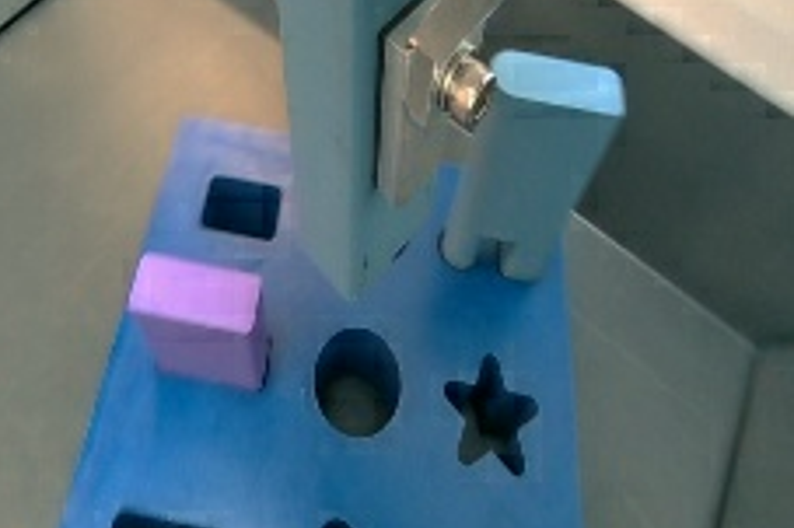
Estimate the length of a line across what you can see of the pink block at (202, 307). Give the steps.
Real size ~ 5.0 cm
Endpoints: (187, 376), (212, 267)
Size in the image = sqrt((212 - 187)**2 + (376 - 267)**2) = 112 px
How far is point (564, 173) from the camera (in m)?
0.235
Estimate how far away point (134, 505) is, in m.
0.238
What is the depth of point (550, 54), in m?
0.338
